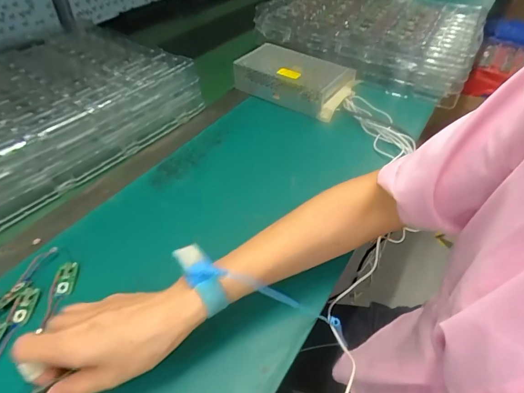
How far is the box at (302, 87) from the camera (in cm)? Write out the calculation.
Edges: (234, 61), (345, 97)
True size ≈ 21.5 cm
Size in pixels = √((345 - 234)² + (97 - 61)²) = 117 px
Focal length ≈ 350 px
Distance = focal length · true size / size in pixels = 350 · 21.5 / 117 = 64.3 cm
